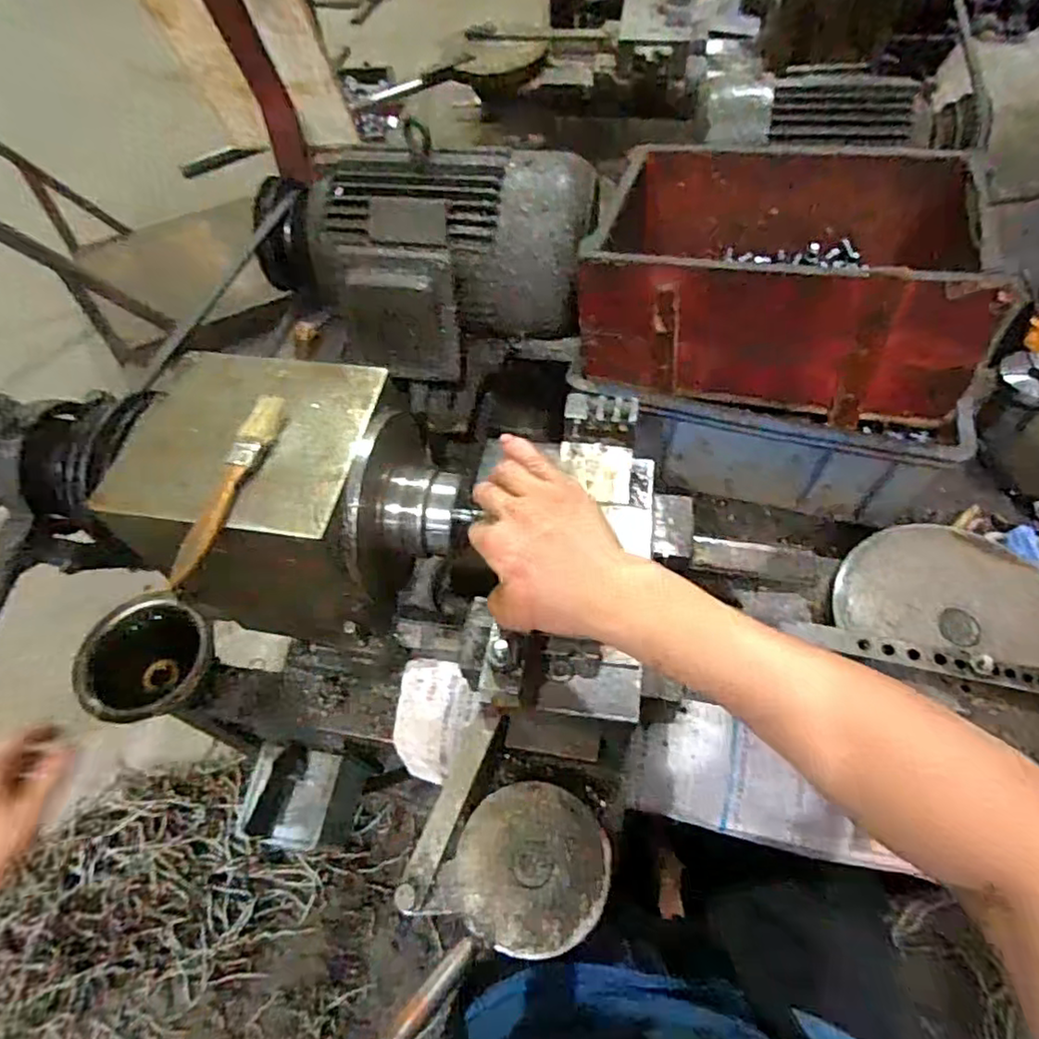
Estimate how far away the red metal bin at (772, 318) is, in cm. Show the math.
Opposite edges: (576, 284), (1020, 290)
Actual size ≈ 45.0 cm
Size in the image = √((1020 − 576)² + (290 − 284)²) = 444 px
Focal length ≈ 630 px
Distance = focal length × actual size / size in the image = 630 × 45.0 / 444 = 63.9 cm
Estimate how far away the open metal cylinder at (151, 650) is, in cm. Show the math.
Opposite edges: (74, 657), (214, 657)
Actual size ≈ 14.3 cm
Size in the image = 214 − 74 = 140 px
Distance = focal length × actual size / size in the image = 630 × 14.3 / 140 = 64.3 cm
